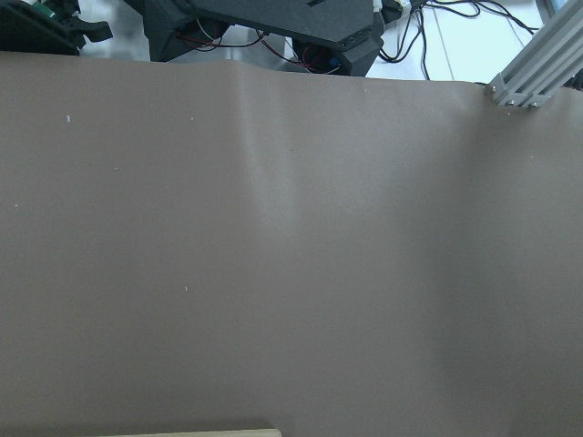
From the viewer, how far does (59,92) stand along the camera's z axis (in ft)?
1.343

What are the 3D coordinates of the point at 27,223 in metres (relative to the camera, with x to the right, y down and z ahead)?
(-0.224, 0.002, 0.358)

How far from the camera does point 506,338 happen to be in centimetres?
40.3

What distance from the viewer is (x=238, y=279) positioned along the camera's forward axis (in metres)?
0.375

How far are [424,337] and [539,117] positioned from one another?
0.329 metres

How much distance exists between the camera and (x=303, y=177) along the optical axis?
0.427 metres

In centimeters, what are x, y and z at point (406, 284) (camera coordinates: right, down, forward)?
(10.9, 6.1, 40.4)

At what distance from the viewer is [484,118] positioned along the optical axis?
504 mm

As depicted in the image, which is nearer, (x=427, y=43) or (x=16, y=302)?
(x=16, y=302)

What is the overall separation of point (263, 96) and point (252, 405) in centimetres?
30.3

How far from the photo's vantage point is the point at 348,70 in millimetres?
501

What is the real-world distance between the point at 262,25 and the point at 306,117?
0.112 m

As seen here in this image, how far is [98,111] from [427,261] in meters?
0.353

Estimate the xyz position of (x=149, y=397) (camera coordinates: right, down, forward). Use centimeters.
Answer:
(-11.0, 13.6, 32.6)

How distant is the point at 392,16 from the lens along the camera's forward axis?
65.1cm

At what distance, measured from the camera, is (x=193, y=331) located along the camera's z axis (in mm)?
351

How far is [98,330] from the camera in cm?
33.8

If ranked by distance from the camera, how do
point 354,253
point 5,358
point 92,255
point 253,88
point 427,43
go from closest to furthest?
point 5,358 → point 92,255 → point 354,253 → point 253,88 → point 427,43

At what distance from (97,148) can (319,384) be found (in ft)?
0.959

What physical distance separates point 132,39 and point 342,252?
1.355 feet

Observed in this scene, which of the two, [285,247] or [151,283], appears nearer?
[151,283]

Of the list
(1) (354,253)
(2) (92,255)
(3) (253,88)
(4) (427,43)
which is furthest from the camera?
(4) (427,43)
